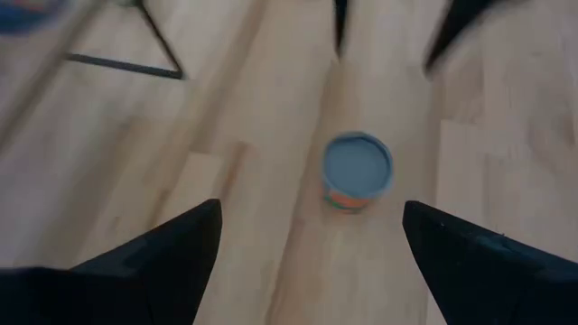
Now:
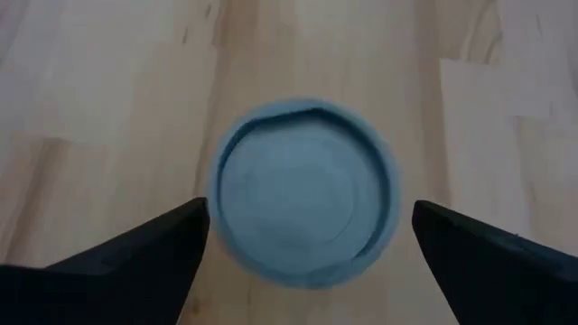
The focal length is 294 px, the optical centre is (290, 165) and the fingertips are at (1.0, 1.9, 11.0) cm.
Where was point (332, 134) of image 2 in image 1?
[369, 148]
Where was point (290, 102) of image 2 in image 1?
[352, 132]
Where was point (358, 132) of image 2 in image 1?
[381, 148]
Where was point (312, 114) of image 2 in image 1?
[360, 139]
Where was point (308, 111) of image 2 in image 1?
[359, 137]
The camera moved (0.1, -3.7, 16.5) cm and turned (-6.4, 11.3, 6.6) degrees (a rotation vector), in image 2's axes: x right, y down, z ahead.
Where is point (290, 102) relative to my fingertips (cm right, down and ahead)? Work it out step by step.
In image 1: (352, 132)
Lens distortion: small
Corrected for the turn = (352, 132) rotated by (6.4, -11.3, -6.6) degrees = (288, 96)
Parallax in y = 96 − 102 = -6 px, too small to triangulate
Depth ≈ 10.5 cm
Right of the camera = (x − centre x) × depth / focal length = (290 − 290) × 10.5 / 294 = 0.0 cm
Down from the camera = (y − centre y) × depth / focal length = (102 − 165) × 10.5 / 294 = -2.2 cm
Offset = (right, down, depth) − fingertips = (0.0, -2.2, 10.5) − (1.0, 1.9, 11.0) = (-1.0, -4.1, -0.5) cm
Would closing now pinch that exact spot? no
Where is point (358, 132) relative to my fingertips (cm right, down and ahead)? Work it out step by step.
In image 1: (381, 148)
Lens distortion: small
Corrected for the turn = (381, 148) rotated by (6.4, -11.3, -6.6) degrees = (317, 109)
Parallax in x = 317 − 358 = -41 px
Pixels from centre = 317 − 290 = 27 px
Depth = (focal length × move right − pixels from centre × move ahead) / parallax = (294 × 0.1 − 27 × 16.5) / (-41) = (29.4 − 445.5) / (-41) = -416.1 / (-41) = 10.1 cm
Right of the camera = (x − centre x) × depth / focal length = (358 − 290) × 10.1 / 294 = 2.3 cm
Down from the camera = (y − centre y) × depth / focal length = (132 − 165) × 10.1 / 294 = -1.1 cm
Offset = (right, down, depth) − fingertips = (2.3, -1.1, 10.1) − (1.0, 1.9, 11.0) = (1.3, -3.0, -0.9) cm
Would closing now pinch that exact spot? no
